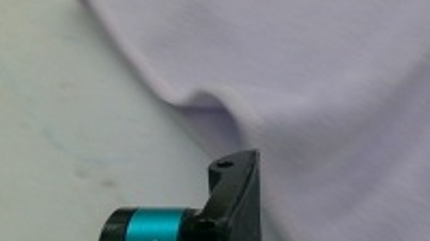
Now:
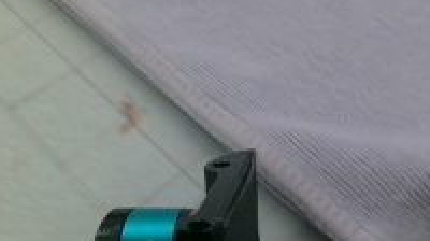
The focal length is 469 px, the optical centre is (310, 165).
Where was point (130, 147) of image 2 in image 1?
out of view
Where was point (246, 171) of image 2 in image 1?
on the gripper
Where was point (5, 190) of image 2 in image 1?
out of view
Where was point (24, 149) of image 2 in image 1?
out of view
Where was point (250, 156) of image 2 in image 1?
on the gripper
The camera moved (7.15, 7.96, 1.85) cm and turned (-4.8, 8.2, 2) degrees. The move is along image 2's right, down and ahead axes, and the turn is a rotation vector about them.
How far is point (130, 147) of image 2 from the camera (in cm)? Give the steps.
Match in image 1: out of view, so can't triangulate
Estimated depth ~ 12.2 cm
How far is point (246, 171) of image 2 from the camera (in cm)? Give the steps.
Match in image 1: it moves with the camera, so can't triangulate
Estimated depth ~ 8.7 cm
